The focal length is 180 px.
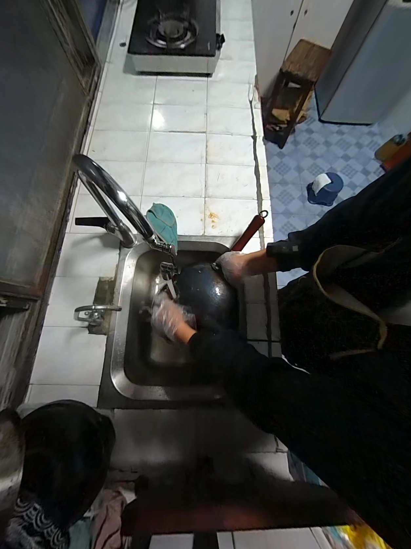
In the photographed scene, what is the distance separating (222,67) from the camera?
2.686 feet

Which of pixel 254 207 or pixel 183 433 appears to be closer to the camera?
pixel 183 433

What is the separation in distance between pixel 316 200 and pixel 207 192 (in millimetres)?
1294

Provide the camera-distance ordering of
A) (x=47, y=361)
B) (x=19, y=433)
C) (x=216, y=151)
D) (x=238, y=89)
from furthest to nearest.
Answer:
(x=238, y=89) → (x=216, y=151) → (x=47, y=361) → (x=19, y=433)

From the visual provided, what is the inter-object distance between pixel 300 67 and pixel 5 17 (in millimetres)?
1616

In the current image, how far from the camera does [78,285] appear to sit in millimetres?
567

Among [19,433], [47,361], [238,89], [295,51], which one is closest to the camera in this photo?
[19,433]

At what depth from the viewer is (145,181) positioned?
0.662 m

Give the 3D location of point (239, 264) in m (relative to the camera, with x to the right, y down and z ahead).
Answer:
(0.086, -0.026, 0.458)

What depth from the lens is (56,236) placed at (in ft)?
1.904

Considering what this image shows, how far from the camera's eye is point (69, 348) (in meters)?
0.520

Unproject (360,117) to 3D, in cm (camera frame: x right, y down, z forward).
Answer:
(150.3, -151.6, 175.5)

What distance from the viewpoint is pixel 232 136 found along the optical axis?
0.738 metres

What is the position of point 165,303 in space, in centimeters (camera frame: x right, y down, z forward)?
(-11.2, 8.2, 50.9)

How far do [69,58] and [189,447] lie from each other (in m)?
1.295

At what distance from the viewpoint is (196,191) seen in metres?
0.661

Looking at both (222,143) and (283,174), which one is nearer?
(222,143)

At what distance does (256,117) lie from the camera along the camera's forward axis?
771mm

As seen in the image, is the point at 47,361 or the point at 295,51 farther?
the point at 295,51

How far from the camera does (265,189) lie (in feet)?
2.206

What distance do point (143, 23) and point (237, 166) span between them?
0.733 metres

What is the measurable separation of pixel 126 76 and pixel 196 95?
1.098 feet

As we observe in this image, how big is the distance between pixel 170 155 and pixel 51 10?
1.735 feet
